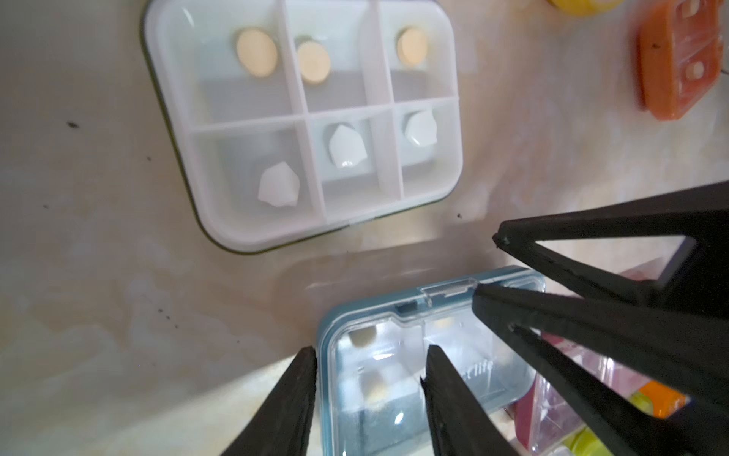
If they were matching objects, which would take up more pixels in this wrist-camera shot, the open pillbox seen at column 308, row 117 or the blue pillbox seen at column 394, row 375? the open pillbox
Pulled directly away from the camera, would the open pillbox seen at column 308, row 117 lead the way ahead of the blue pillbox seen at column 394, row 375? no
